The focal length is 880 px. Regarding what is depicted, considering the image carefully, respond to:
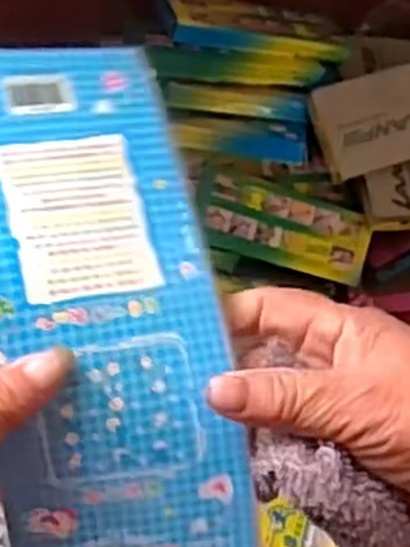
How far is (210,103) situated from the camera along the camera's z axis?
2.757 ft

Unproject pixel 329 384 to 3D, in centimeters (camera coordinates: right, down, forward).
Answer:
(4.3, 3.9, 31.1)

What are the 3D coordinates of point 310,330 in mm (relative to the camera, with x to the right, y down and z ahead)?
(40, 22, 342)

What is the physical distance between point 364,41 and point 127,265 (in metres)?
0.682

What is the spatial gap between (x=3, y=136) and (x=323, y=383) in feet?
0.492

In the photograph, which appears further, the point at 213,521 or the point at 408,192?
the point at 408,192

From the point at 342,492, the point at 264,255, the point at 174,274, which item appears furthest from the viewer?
the point at 264,255

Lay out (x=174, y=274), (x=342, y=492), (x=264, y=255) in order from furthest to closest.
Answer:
(x=264, y=255) > (x=174, y=274) > (x=342, y=492)

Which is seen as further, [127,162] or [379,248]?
[379,248]

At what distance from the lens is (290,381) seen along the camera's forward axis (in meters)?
0.314

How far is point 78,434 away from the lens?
0.318 meters

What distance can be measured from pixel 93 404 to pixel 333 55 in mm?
618

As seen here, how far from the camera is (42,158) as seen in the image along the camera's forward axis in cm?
33.6

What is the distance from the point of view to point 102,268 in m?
0.326

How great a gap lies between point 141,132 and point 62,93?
0.035 metres

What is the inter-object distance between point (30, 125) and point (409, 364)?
0.547ft

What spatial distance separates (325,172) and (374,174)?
0.147ft

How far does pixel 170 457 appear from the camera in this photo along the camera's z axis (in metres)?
0.327

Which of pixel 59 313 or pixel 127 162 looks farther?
pixel 127 162

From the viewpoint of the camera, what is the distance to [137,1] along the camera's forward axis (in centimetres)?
83.5

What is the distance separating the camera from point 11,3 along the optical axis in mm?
824

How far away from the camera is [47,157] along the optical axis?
0.337m

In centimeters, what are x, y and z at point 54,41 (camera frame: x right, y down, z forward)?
(-14.8, -22.7, 86.0)
